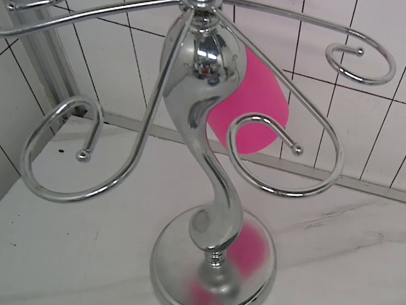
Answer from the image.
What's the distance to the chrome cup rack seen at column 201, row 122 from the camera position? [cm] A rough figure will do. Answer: 27 cm
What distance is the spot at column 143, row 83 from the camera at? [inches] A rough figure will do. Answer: 22 in
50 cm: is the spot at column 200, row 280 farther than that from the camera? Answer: no
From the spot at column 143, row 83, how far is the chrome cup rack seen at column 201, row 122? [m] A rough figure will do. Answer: 0.31 m
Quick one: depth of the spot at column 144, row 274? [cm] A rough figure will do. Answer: 43 cm
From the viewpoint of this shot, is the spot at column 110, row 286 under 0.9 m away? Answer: yes
